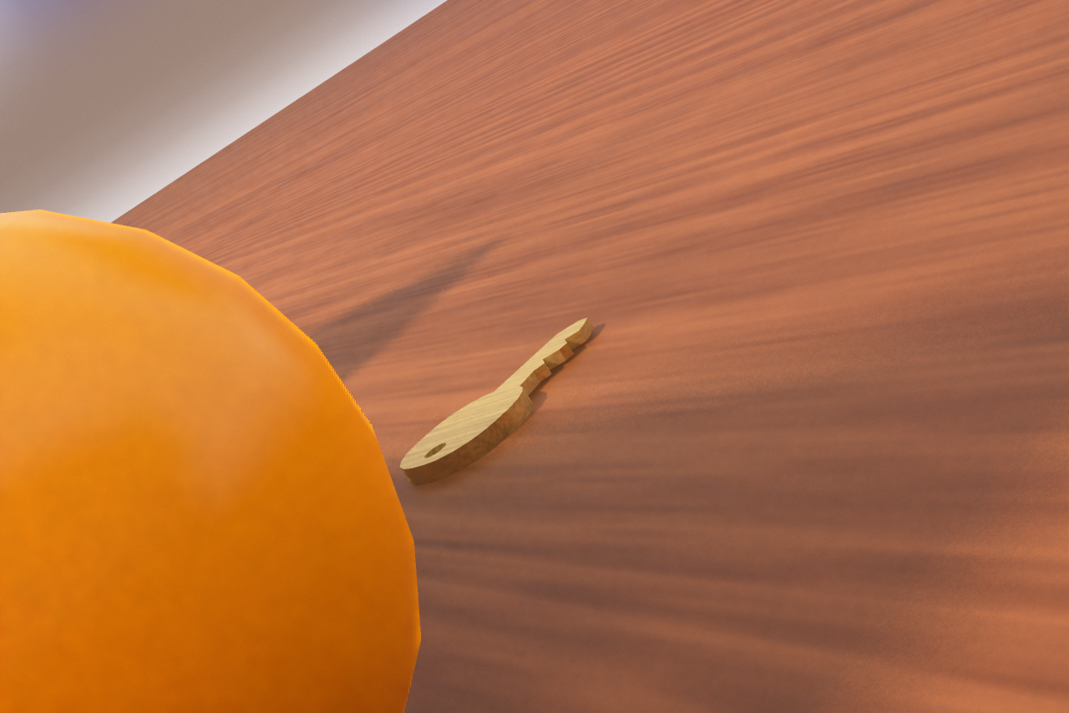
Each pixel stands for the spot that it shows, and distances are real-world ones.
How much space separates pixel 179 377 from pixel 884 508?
6.6 centimetres

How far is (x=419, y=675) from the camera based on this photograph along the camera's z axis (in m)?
0.192

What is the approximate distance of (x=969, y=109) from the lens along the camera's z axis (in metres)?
0.276

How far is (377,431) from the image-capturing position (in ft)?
1.049

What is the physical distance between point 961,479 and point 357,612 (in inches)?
2.20

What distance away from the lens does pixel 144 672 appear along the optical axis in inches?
4.89

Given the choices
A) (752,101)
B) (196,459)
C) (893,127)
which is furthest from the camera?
(752,101)

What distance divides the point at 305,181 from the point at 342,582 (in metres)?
1.038

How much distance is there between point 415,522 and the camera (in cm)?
24.9

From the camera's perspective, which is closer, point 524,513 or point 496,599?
point 496,599

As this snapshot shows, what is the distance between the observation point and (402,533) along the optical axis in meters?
0.154

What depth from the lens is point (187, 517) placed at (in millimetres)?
128

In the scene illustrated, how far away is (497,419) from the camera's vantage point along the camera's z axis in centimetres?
26.1

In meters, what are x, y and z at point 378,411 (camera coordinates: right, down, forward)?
(-0.030, 0.011, 0.335)

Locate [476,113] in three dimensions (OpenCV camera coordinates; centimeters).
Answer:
(-2.8, -11.8, 83.8)

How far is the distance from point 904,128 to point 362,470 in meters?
0.169

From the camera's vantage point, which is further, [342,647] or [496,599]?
[496,599]

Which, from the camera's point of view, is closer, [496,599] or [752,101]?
[496,599]

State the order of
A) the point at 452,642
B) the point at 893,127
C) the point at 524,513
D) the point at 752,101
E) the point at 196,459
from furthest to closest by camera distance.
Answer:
the point at 752,101, the point at 893,127, the point at 524,513, the point at 452,642, the point at 196,459

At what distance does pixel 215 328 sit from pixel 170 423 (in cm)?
1.2

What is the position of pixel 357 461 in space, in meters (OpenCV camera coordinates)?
(-0.015, 0.009, 0.147)

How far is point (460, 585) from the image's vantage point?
0.695 ft

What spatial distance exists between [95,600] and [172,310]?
0.027 metres
